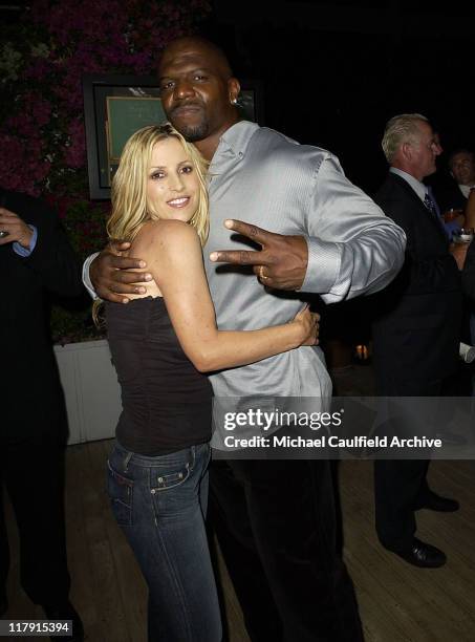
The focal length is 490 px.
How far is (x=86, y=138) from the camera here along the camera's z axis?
13.5ft

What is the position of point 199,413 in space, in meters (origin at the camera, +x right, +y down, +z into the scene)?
(-0.11, 0.28, 1.49)

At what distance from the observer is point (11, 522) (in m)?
3.17

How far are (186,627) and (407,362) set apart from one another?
1.63 meters

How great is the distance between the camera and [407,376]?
2520 millimetres

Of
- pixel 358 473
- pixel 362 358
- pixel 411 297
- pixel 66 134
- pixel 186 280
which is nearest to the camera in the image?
pixel 186 280

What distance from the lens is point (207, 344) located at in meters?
1.34

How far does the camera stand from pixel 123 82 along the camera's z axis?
4.10 m

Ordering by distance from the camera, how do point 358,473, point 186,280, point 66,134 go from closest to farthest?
point 186,280 < point 358,473 < point 66,134

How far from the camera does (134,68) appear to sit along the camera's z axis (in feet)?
13.9

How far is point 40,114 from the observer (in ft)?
13.3

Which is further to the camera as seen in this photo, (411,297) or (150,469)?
(411,297)

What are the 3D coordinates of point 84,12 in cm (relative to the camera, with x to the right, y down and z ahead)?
(-124, -251, 402)

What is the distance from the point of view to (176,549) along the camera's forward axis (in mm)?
1383

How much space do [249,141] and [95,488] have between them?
279 centimetres

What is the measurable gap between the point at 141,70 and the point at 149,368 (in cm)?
372

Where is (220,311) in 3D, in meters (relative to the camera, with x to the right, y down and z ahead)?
(-0.05, -0.03, 1.57)

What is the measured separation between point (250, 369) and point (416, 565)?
1.70 m

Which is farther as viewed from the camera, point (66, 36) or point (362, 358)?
point (362, 358)

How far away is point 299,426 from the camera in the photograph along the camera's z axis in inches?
59.7

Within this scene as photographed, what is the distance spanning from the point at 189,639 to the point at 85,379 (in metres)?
2.98

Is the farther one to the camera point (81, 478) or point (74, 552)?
point (81, 478)

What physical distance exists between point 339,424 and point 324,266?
12.1 feet
